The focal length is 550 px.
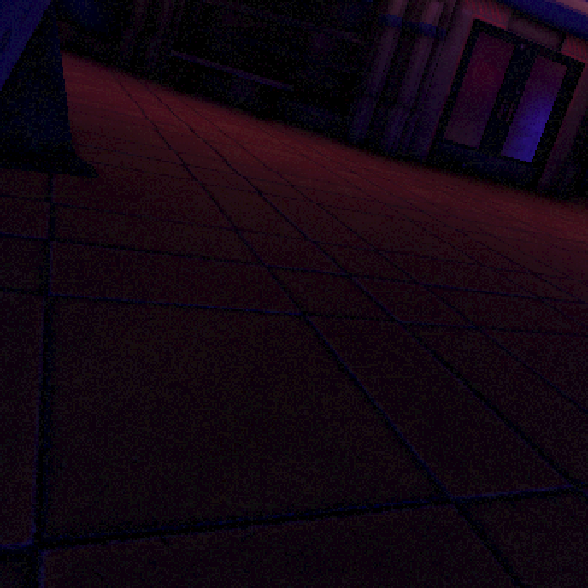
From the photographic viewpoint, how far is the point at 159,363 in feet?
5.04

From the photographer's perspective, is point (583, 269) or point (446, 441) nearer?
point (446, 441)

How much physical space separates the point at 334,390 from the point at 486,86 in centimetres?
919

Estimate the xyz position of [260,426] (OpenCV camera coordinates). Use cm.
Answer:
(-8, 31, 142)

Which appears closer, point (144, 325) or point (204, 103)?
point (144, 325)

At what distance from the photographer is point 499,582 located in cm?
120

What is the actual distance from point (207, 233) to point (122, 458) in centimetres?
157

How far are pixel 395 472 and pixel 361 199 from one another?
3.42 m

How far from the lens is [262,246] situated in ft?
8.77

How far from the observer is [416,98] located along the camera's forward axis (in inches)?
345

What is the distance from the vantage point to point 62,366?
1401 mm

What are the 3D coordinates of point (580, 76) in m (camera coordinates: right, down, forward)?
(5.45, -4.16, 9.76)

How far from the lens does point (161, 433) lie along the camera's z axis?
1.29 metres

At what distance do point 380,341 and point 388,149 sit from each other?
740 centimetres

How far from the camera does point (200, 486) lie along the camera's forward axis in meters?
1.19

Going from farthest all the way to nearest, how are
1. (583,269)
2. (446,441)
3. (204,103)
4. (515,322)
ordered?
(204,103) → (583,269) → (515,322) → (446,441)

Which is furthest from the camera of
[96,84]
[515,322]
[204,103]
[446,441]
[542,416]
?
[204,103]

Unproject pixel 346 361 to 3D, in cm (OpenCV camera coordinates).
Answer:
(17, 20, 185)

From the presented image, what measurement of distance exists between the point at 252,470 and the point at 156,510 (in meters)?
0.24

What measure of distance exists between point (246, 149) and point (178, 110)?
194 cm

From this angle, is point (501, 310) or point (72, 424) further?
point (501, 310)

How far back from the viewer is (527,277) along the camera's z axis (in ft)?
12.0

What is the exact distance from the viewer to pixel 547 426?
1.85 meters
